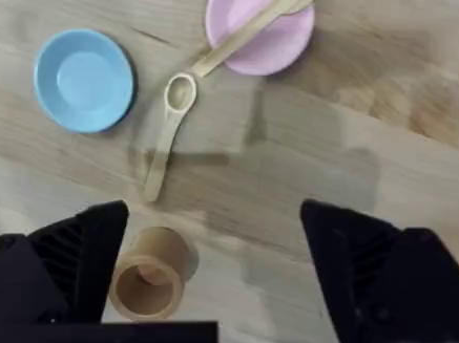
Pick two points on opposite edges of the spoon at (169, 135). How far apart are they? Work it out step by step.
Real span ≈ 10.9 cm
Endpoints: (153, 201), (185, 73)
Apparent span = √((185 - 153)² + (201 - 73)²) = 132 px
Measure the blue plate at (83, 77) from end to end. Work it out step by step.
Real span ≈ 7.7 cm
Endpoints: (84, 29), (84, 131)
Apparent span = 131 - 29 = 102 px
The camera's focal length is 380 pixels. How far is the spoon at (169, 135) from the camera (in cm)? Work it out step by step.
Depth = focal length · real span / apparent span = 380 · 10.9 / 132 = 31.4 cm
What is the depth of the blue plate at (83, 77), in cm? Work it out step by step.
Depth = focal length · real span / apparent span = 380 · 7.7 / 102 = 28.7 cm
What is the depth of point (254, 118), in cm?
31.2
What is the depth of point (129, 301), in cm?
30.3
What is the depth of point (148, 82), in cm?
30.8
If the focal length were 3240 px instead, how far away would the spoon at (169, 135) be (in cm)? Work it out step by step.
Depth = focal length · real span / apparent span = 3240 · 10.9 / 132 = 267.5 cm
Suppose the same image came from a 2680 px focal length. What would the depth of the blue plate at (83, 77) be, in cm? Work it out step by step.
Depth = focal length · real span / apparent span = 2680 · 7.7 / 102 = 202.3 cm
